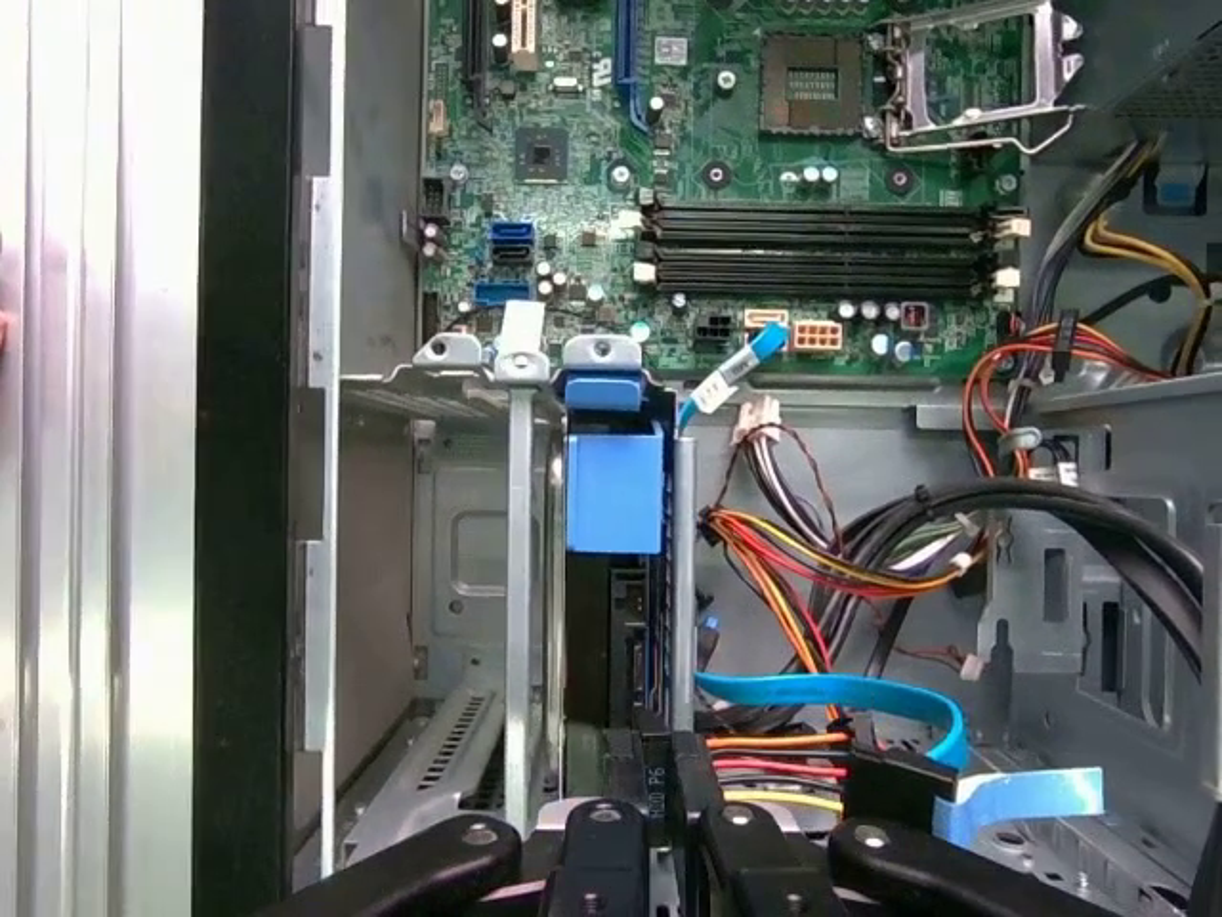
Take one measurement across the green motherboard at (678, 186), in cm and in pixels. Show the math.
Real size ≈ 24.1 cm
Opposite edges: (425, 185), (1018, 189)
Size in the image = √((1018 - 425)² + (189 - 185)²) = 593 px
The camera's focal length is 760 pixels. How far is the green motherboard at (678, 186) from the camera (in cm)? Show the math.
Distance = focal length × real size / size in the image = 760 × 24.1 / 593 = 30.9 cm
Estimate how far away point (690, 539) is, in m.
0.179
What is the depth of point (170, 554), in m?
0.326
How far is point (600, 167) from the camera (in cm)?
30.9
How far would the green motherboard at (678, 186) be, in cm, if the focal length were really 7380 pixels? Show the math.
Distance = focal length × real size / size in the image = 7380 × 24.1 / 593 = 299.9 cm
